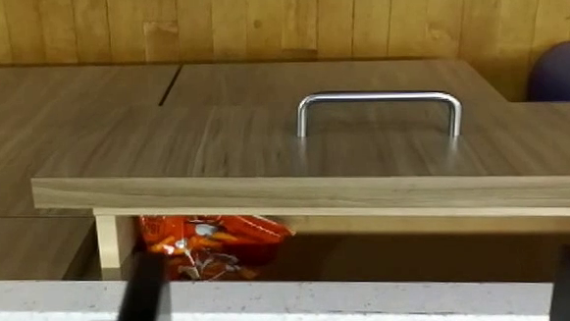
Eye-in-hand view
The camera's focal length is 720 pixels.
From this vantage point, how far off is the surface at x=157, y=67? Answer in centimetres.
It's about 112.1 cm away.
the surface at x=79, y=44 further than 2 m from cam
no
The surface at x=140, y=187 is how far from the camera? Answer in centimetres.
I'd estimate 43.4 cm.
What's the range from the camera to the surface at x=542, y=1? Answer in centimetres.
Somewhere near 120.1 cm.
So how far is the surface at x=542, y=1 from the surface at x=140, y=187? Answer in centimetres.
Just about 95.1 cm.
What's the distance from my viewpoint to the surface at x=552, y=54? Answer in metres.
It's 1.195 m away.
